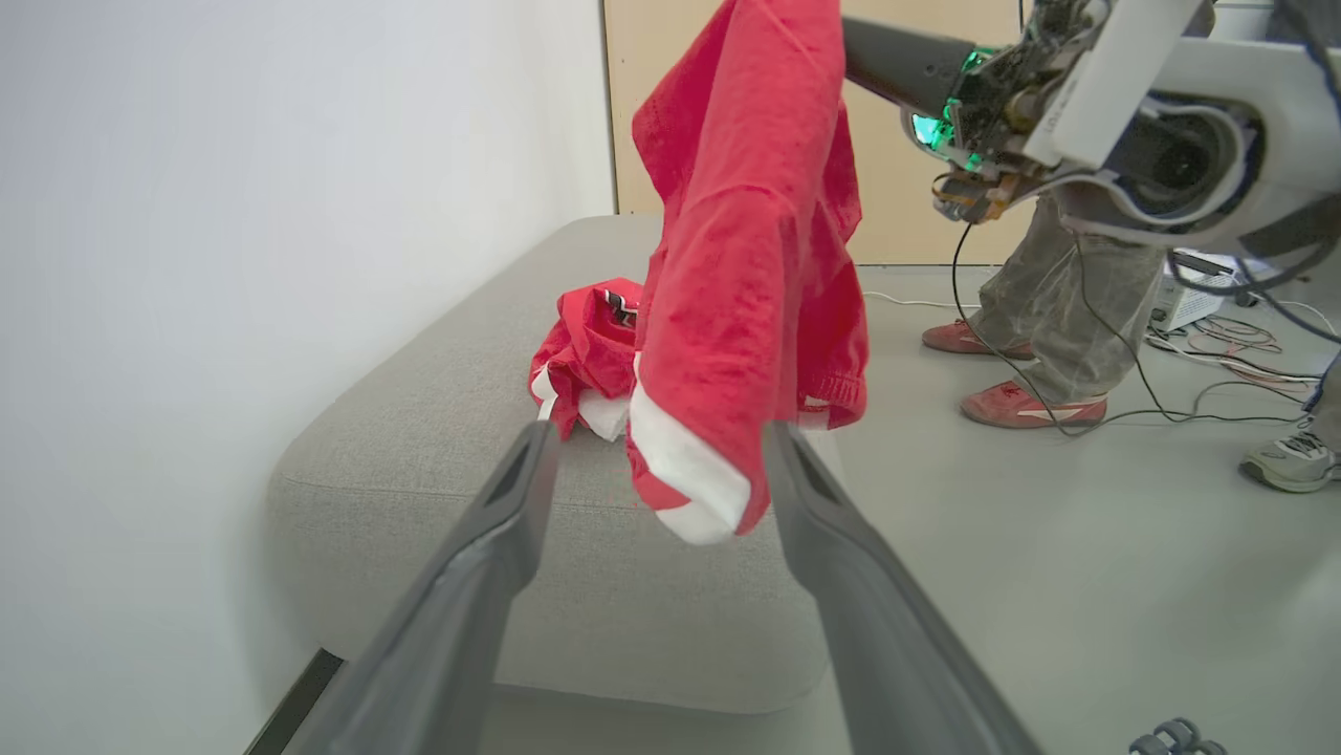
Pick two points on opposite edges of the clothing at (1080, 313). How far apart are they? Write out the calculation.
Actual span ≈ 31.6 cm
Edges: (996, 274), (1140, 342)
Apparent span = √((1140 − 996)² + (342 − 274)²) = 159 px
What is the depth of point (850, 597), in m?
0.076
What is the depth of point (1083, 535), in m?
0.723
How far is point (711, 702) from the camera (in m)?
0.435
